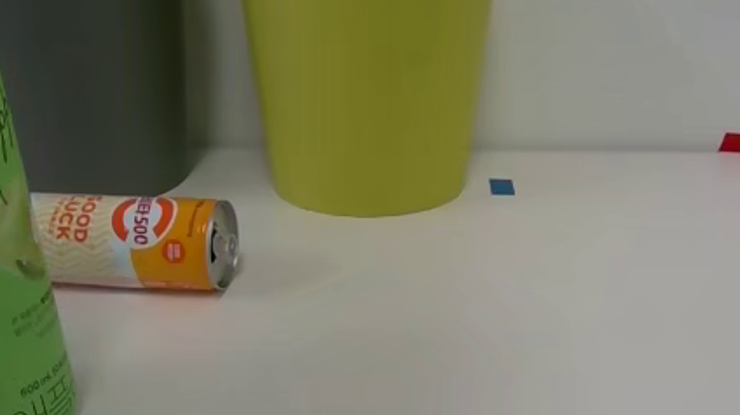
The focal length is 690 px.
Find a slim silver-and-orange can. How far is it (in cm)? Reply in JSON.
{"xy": [135, 243], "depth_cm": 37.4}
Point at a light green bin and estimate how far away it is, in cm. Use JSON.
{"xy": [369, 34], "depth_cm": 44.0}
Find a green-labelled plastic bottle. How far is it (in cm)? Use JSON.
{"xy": [2, 285], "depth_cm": 24.4}
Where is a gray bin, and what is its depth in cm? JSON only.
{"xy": [72, 34], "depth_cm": 45.7}
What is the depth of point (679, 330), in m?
0.362
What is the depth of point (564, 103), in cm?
64.0
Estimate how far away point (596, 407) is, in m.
0.303
